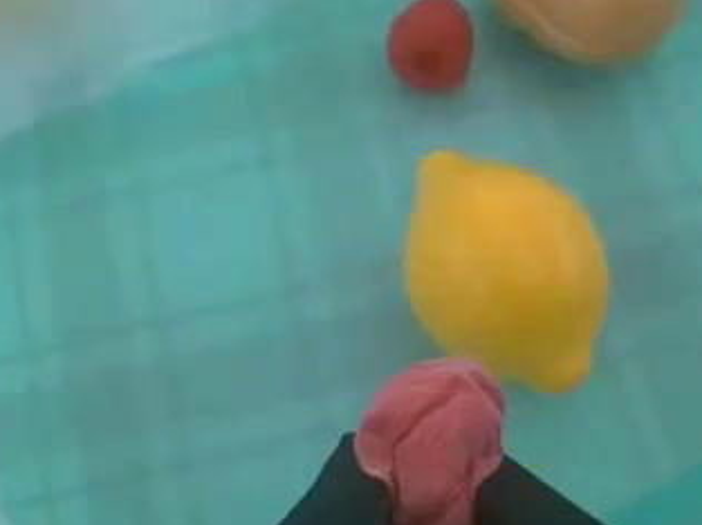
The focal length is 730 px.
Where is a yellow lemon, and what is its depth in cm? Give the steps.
Position in the image: (505, 265)
Endpoints: (406, 247), (606, 298)
Size in pixels = sqrt((606 - 406)**2 + (298 - 247)**2) = 206 px
True size ~ 4.6 cm
Depth = focal length * true size / size in pixels = 730 * 4.6 / 206 = 16.3 cm
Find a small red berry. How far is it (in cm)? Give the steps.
Position in the image: (431, 39)
Endpoints: (389, 42), (472, 42)
Size in pixels = 472 - 389 = 83 px
True size ~ 2.2 cm
Depth = focal length * true size / size in pixels = 730 * 2.2 / 83 = 19.3 cm
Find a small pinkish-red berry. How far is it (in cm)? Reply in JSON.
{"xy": [431, 461], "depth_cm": 8.7}
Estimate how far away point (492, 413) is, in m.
0.090
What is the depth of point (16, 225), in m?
0.206
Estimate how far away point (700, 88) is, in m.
0.203
